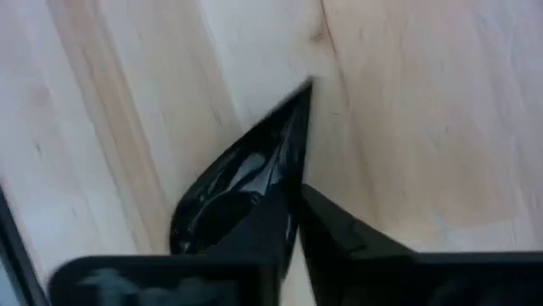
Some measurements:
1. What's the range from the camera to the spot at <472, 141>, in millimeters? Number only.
92
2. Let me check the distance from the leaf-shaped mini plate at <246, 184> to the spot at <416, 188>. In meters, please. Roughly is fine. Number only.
0.06
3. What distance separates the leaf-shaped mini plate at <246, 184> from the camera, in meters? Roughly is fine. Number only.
0.10
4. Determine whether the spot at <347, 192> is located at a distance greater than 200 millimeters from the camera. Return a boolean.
false
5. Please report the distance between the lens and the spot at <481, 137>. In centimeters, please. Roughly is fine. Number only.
9
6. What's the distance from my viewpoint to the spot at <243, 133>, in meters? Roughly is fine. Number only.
0.11
